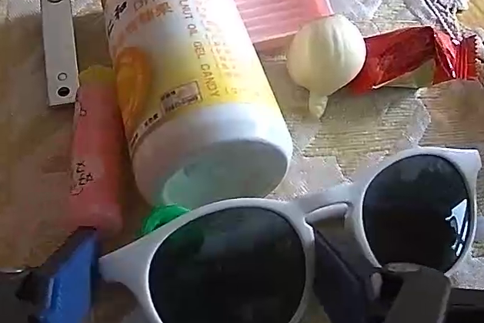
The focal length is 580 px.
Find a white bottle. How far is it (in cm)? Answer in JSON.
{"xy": [205, 128], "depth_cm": 14.4}
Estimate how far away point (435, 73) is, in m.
0.20
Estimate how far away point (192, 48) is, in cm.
16.0
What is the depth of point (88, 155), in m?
0.17
